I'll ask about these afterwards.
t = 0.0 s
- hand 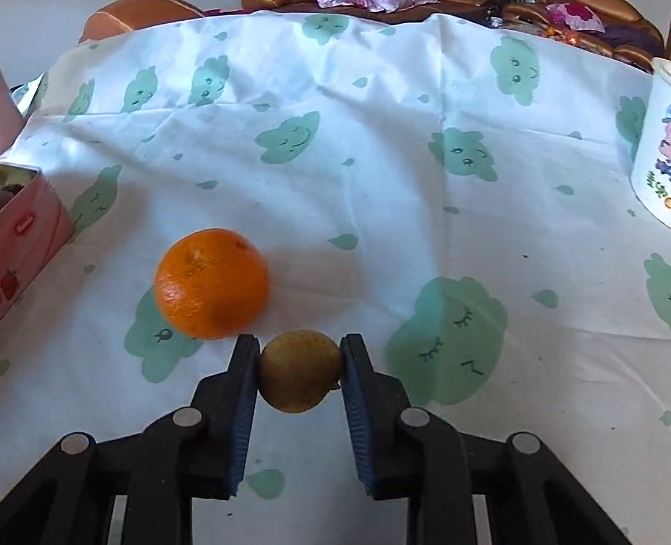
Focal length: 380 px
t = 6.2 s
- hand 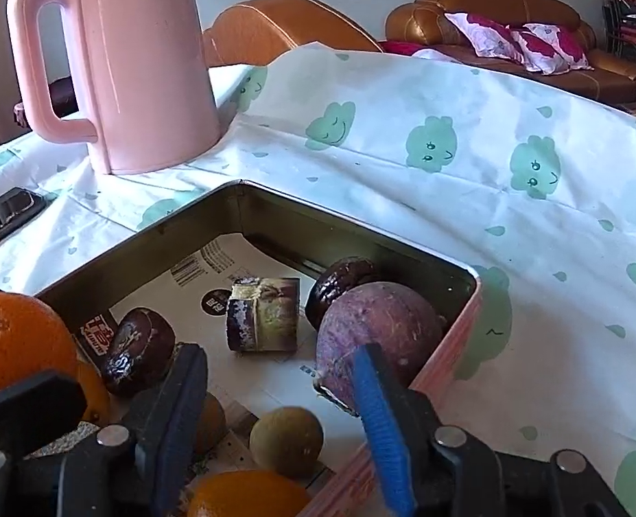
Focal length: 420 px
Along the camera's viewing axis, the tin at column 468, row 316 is 148 mm out.
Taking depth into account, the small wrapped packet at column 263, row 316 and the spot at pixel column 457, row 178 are 213 mm apart.
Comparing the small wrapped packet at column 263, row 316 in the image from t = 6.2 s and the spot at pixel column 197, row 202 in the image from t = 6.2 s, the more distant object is the spot at pixel column 197, row 202 in the image from t = 6.2 s.
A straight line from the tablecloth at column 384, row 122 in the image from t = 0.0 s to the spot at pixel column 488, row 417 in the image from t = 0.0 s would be 205 mm long.
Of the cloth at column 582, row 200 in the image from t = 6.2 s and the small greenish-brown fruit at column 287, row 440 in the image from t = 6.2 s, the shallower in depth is the small greenish-brown fruit.
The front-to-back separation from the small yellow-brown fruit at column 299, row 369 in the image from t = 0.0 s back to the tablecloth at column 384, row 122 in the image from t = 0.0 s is 144 mm.
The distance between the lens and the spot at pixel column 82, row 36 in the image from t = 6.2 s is 279 mm.
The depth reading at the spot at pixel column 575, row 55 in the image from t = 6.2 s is 2290 mm.
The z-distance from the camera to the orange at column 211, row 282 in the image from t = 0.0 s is 130 mm.
